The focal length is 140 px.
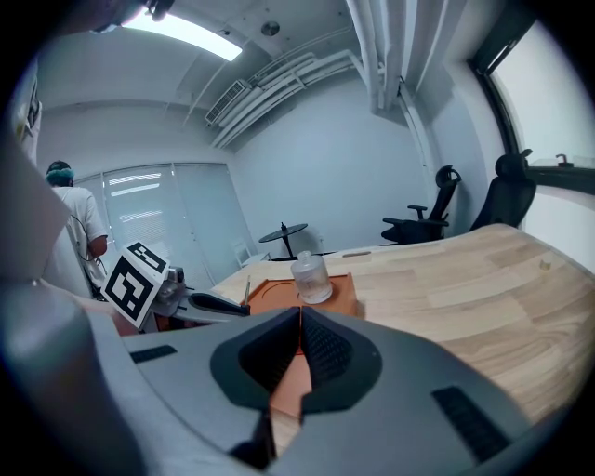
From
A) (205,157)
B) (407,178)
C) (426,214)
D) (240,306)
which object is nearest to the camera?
(240,306)

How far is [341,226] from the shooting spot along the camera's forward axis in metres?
2.153

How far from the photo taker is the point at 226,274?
2.238m

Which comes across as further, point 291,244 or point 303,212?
point 291,244

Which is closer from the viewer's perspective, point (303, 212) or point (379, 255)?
point (379, 255)

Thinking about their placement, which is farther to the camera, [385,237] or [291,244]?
[291,244]

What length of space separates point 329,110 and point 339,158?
2.616ft

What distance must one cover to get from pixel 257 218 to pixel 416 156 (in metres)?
2.788

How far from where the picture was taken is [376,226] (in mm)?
1910

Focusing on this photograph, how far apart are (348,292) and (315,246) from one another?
2.240 m

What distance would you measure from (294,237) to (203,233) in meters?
1.573

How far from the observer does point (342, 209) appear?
81.18 inches

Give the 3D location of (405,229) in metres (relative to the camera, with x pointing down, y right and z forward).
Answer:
(-0.078, 0.992, 1.125)

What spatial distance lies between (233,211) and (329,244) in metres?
1.918

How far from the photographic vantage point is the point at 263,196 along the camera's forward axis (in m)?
2.540

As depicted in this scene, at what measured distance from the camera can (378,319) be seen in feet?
0.766

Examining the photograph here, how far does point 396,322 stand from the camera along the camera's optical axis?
0.209 m

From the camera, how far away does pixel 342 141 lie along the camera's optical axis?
5.710ft

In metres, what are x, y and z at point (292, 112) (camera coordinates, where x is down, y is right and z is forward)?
(-2.102, -0.117, 1.885)

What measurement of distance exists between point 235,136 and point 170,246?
2.226 metres

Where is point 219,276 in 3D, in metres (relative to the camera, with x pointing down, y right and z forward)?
(0.659, -1.338, 2.135)

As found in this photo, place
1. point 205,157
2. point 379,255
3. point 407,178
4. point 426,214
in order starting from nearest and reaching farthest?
point 379,255
point 426,214
point 407,178
point 205,157

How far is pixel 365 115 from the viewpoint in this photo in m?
1.474
